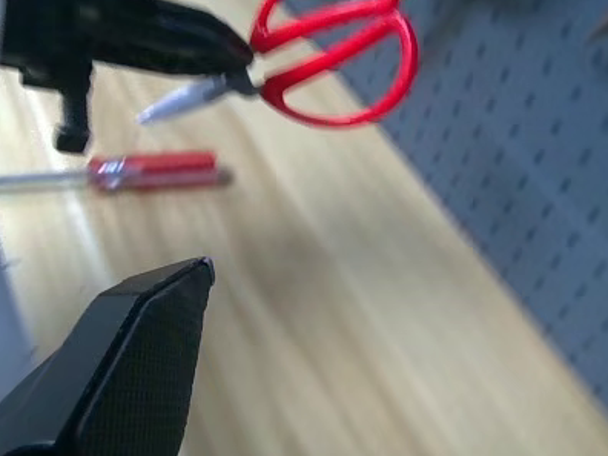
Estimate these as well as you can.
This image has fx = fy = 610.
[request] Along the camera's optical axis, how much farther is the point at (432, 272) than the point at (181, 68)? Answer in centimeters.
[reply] 13
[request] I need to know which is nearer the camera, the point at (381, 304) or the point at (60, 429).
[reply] point at (60, 429)
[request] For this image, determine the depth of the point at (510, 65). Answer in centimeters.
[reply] 34
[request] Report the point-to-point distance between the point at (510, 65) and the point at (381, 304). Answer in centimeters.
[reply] 17
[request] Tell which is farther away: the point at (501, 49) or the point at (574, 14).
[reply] point at (501, 49)
